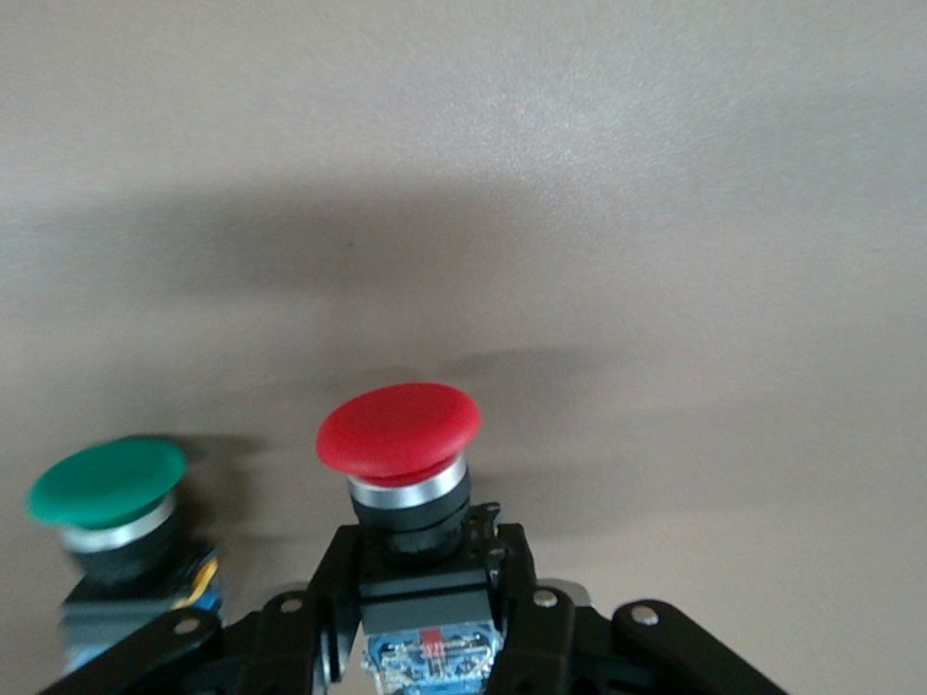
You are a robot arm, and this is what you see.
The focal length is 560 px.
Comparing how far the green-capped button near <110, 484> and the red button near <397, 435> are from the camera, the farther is the green-capped button.
